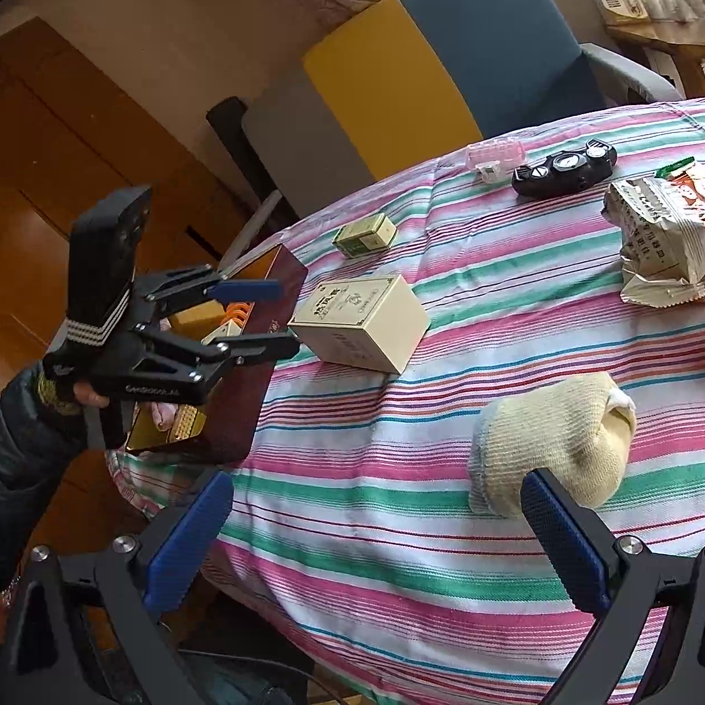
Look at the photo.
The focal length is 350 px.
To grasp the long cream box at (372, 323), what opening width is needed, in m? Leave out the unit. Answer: 0.067
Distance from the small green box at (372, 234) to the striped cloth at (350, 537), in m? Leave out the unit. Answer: 0.284
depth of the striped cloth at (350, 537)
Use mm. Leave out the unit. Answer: 188
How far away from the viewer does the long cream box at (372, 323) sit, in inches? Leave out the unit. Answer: 8.7
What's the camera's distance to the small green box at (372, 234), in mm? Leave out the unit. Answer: 342
